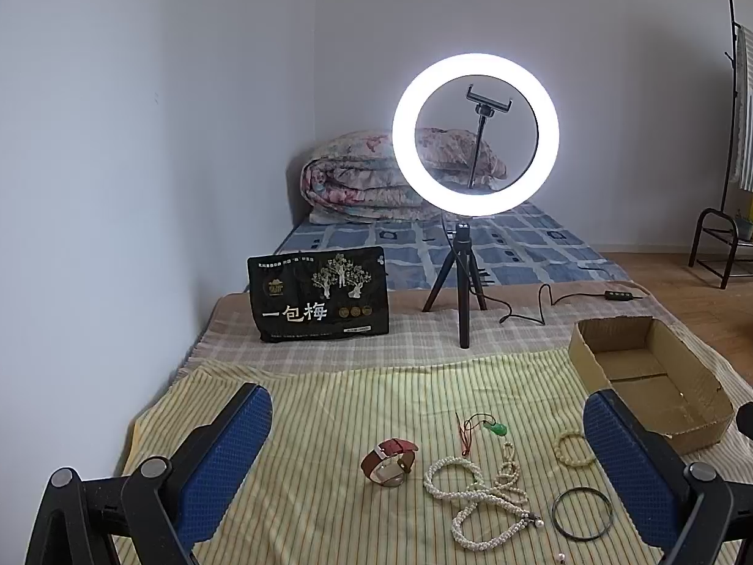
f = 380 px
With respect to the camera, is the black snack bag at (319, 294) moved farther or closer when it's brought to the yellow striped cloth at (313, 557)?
closer
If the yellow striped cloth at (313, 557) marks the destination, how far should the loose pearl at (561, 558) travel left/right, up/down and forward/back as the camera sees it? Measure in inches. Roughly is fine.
9 in left; 0 in up; 0 in forward
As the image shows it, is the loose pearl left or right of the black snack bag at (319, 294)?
right
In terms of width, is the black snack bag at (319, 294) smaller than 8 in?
yep
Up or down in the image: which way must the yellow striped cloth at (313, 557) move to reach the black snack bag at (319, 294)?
up
